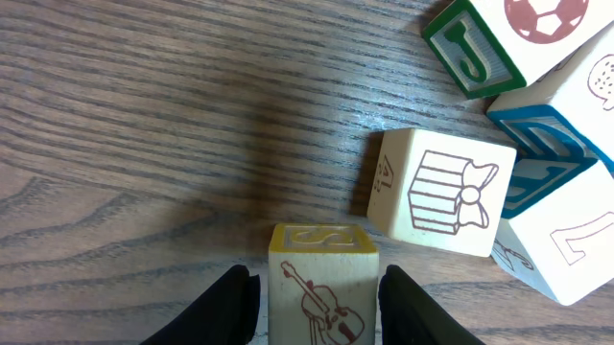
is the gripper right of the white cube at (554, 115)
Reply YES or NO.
NO.
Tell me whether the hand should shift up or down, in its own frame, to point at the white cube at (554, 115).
To aim directly at the white cube at (554, 115), the end effector must shift, in its own frame, up.
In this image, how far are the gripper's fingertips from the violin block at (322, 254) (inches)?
Right now, the violin block at (322, 254) is 0.8 in from the gripper tips.
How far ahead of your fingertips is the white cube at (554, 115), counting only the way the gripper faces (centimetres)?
Along the gripper's pointing direction, the white cube at (554, 115) lies ahead of the fingertips by 1.0 cm.
